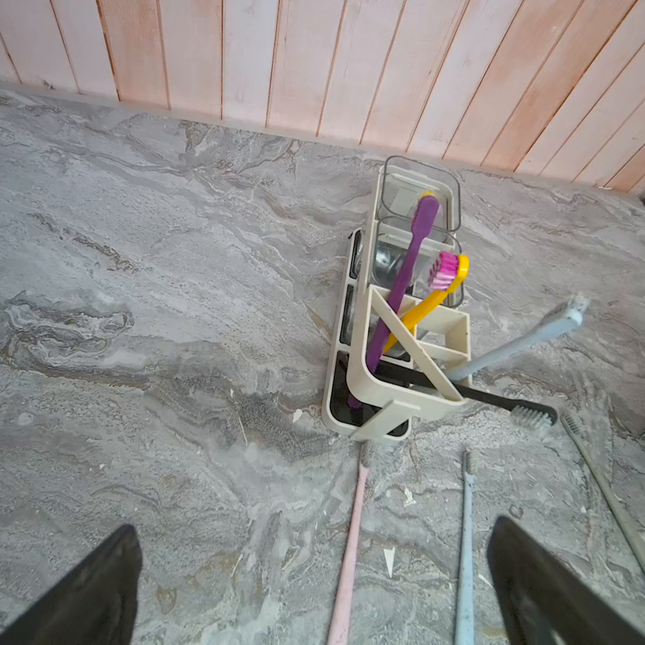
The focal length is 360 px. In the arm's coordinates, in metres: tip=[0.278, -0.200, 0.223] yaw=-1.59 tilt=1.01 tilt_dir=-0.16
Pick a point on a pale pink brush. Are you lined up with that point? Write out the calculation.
Pale pink brush: pixel (343, 599)
Going straight down, the gripper lands at: (254, 548)
Offset right in the picture: about 0.067 m
Offset up in the picture: about -0.031 m
Picture right, in the arm's axes = (cos(yaw), sin(yaw)) = (cos(-1.59), sin(-1.59)) = (-0.019, -1.000)
Picture up, in the arm's axes = (-sin(yaw), cos(yaw)) = (1.000, -0.019)
Move = offset right * picture right + offset up * picture up = 0.067 * (-0.019, -1.000) + (-0.031) * (1.000, -0.019) = (-0.032, -0.066) m
Target = tip + move = (0.278, -0.200) + (-0.032, -0.066) = (0.246, -0.266) m
Length of the move = sqrt((-0.032)^2 + (-0.066)^2) = 0.073 m
Lined up (within 0.02 m)? 0.073 >= 0.02, so no
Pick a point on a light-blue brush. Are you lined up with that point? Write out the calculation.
Light-blue brush: pixel (465, 596)
Going straight down, the gripper lands at: (254, 548)
Offset right in the picture: about 0.166 m
Offset up in the picture: about -0.032 m
Picture right, in the arm's axes = (cos(yaw), sin(yaw)) = (cos(-1.59), sin(-1.59)) = (-0.019, -1.000)
Picture up, in the arm's axes = (-sin(yaw), cos(yaw)) = (1.000, -0.019)
Move = offset right * picture right + offset up * picture up = 0.166 * (-0.019, -1.000) + (-0.032) * (1.000, -0.019) = (-0.035, -0.165) m
Target = tip + move = (0.278, -0.200) + (-0.035, -0.165) = (0.243, -0.365) m
Length of the move = sqrt((-0.035)^2 + (-0.165)^2) = 0.169 m
Lined up (within 0.02 m)? 0.169 >= 0.02, so no
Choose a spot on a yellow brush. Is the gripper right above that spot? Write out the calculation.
Yellow brush: pixel (450, 270)
Going straight down, the gripper lands at: (254, 548)
Offset right in the picture: about 0.076 m
Offset up in the picture: about 0.112 m
Picture right, in the arm's axes = (cos(yaw), sin(yaw)) = (cos(-1.59), sin(-1.59)) = (-0.019, -1.000)
Picture up, in the arm's axes = (-sin(yaw), cos(yaw)) = (1.000, -0.019)
Move = offset right * picture right + offset up * picture up = 0.076 * (-0.019, -1.000) + 0.112 * (1.000, -0.019) = (0.111, -0.078) m
Target = tip + move = (0.278, -0.200) + (0.111, -0.078) = (0.389, -0.278) m
Length of the move = sqrt(0.111^2 + (-0.078)^2) = 0.136 m
Lined up (within 0.02 m)? 0.136 >= 0.02, so no
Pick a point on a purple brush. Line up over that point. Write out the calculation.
Purple brush: pixel (429, 205)
Going straight down, the gripper lands at: (254, 548)
Offset right in the picture: about 0.082 m
Offset up in the picture: about 0.172 m
Picture right, in the arm's axes = (cos(yaw), sin(yaw)) = (cos(-1.59), sin(-1.59)) = (-0.019, -1.000)
Picture up, in the arm's axes = (-sin(yaw), cos(yaw)) = (1.000, -0.019)
Move = offset right * picture right + offset up * picture up = 0.082 * (-0.019, -1.000) + 0.172 * (1.000, -0.019) = (0.170, -0.085) m
Target = tip + move = (0.278, -0.200) + (0.170, -0.085) = (0.448, -0.285) m
Length of the move = sqrt(0.170^2 + (-0.085)^2) = 0.190 m
Lined up before the move (within 0.02 m)? 0.190 >= 0.02, so no
